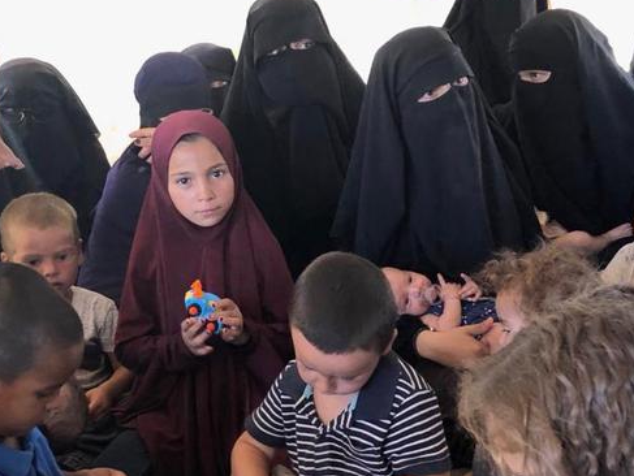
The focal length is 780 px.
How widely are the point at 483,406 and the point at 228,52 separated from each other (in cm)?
319

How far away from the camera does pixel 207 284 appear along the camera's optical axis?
240cm

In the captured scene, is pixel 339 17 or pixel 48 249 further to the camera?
pixel 339 17

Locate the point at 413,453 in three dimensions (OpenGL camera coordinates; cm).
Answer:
(22, -50, -182)

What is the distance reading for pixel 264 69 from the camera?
10.4 ft

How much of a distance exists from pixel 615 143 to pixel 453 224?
74 centimetres

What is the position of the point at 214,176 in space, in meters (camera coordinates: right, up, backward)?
(-0.31, 0.19, -2.36)

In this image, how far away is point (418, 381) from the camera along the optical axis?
189 cm

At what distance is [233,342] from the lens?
2340 millimetres

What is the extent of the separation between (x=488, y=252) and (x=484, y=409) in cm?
165

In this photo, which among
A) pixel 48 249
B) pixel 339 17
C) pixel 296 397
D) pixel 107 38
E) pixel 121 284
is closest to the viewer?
pixel 296 397

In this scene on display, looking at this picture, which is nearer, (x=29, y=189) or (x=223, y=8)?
(x=29, y=189)

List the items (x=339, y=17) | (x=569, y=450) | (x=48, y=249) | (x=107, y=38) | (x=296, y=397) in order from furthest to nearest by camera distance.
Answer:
(x=339, y=17)
(x=107, y=38)
(x=48, y=249)
(x=296, y=397)
(x=569, y=450)

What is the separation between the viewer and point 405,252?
2.83 metres

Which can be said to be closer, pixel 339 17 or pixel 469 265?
pixel 469 265

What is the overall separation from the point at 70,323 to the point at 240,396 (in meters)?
0.93

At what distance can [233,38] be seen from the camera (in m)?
4.70

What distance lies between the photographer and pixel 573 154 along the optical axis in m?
3.03

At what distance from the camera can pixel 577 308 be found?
3.70 feet

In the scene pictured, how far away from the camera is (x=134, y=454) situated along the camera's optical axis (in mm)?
2413

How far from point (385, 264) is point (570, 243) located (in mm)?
703

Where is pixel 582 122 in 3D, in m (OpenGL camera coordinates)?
(1.02, 0.44, -3.02)

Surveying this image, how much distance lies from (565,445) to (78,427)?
1686 mm
